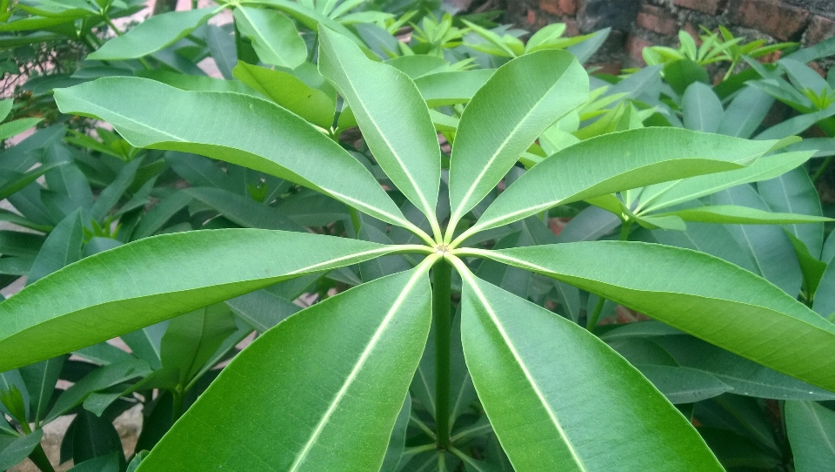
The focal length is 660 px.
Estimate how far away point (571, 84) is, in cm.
28.4
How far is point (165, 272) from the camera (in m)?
0.204
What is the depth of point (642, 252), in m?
0.225
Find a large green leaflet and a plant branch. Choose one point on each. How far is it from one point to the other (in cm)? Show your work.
Large green leaflet: pixel (230, 135), depth: about 25.0 cm
Plant branch: pixel (443, 347), depth: about 24.6 cm
Difference in the image plane: about 11.3 cm
Depth difference = 25.0 - 24.6 = 0.4 cm
Distance = sqrt(difference in the image plane^2 + depth difference^2) = sqrt(11.3^2 + 0.4^2) = 11.3 cm
